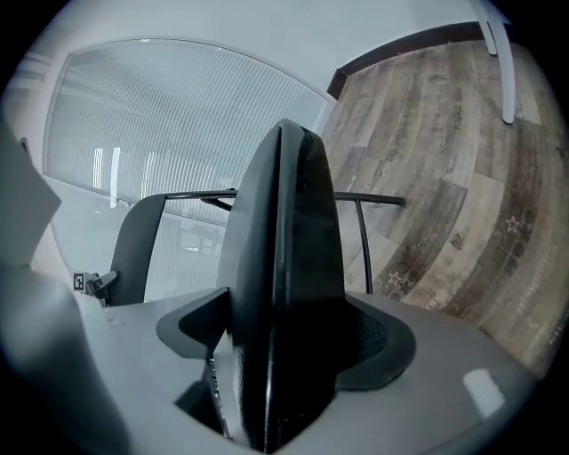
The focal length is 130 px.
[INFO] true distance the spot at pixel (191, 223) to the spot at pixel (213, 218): 16.0 cm
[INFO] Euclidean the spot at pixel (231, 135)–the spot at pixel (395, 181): 82.5 cm
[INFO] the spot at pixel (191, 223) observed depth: 81.0 cm
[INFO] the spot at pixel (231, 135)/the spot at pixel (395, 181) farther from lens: The spot at pixel (231, 135)
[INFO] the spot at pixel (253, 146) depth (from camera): 73.3 cm
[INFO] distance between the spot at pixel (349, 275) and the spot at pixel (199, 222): 91.9 cm
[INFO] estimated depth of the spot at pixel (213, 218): 85.7 cm
